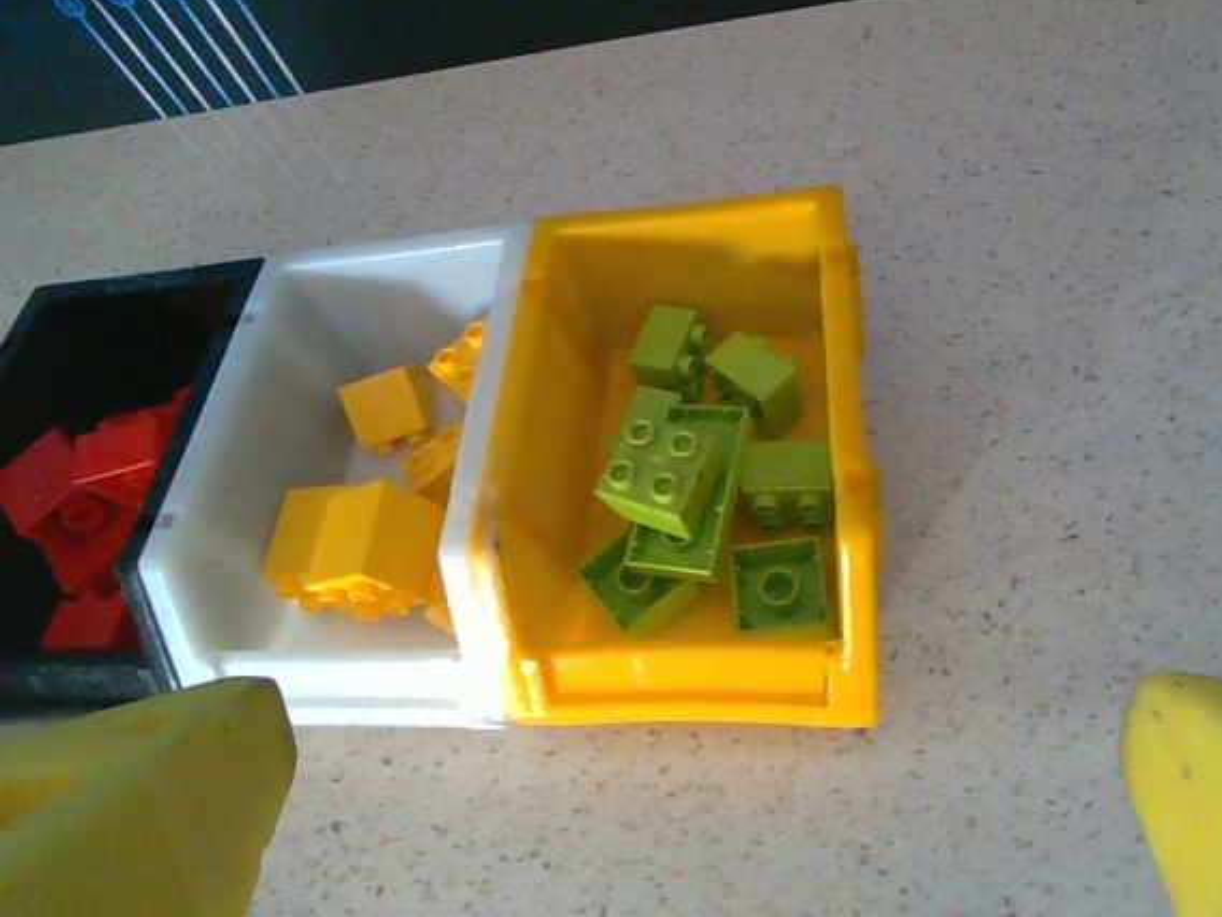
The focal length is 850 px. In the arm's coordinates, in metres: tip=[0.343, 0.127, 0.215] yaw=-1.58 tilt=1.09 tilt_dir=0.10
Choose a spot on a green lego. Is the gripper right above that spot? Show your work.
Green lego: pixel (758, 379)
Where the gripper would land: (841, 899)
Gap right in the picture ≈ -0.011 m
Gap up in the picture ≈ 0.169 m
Picture right, in the arm's axes = (cos(yaw), sin(yaw)) = (cos(-1.58), sin(-1.58)) = (-0.009, -1.000)
Picture up, in the arm's axes = (-sin(yaw), cos(yaw)) = (1.000, -0.009)
Move = gap right × picture right + gap up × picture up = -0.011 × (-0.009, -1.000) + 0.169 × (1.000, -0.009) = (0.169, 0.009) m
Target = tip + move = (0.343, 0.127) + (0.169, 0.009) = (0.512, 0.136) m
Distance to move = √(0.169² + 0.009²) = 0.169 m
Lined up (within 0.02 m)? 0.169 ≥ 0.02, so no
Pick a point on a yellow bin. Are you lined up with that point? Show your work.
Yellow bin: pixel (762, 265)
Where the gripper would land: (841, 899)
Gap right in the picture ≈ -0.005 m
Gap up in the picture ≈ 0.216 m
Picture right, in the arm's axes = (cos(yaw), sin(yaw)) = (cos(-1.58), sin(-1.58)) = (-0.009, -1.000)
Picture up, in the arm's axes = (-sin(yaw), cos(yaw)) = (1.000, -0.009)
Move = gap right × picture right + gap up × picture up = -0.005 × (-0.009, -1.000) + 0.216 × (1.000, -0.009) = (0.216, 0.003) m
Target = tip + move = (0.343, 0.127) + (0.216, 0.003) = (0.559, 0.130) m
Distance to move = √(0.216² + 0.003²) = 0.216 m
Lined up (within 0.02 m)? 0.216 ≥ 0.02, so no
